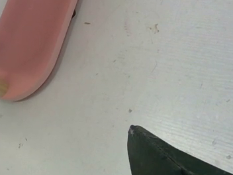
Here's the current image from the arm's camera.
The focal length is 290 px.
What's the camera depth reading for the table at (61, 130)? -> 44 cm
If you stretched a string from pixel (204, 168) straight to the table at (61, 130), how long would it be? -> 37 cm
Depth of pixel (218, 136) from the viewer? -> 35 cm
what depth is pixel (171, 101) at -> 38 cm
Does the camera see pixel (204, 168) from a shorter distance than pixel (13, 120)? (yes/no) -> yes
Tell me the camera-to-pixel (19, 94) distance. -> 47 cm
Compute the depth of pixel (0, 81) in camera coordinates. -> 48 cm
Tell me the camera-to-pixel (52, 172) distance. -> 42 cm
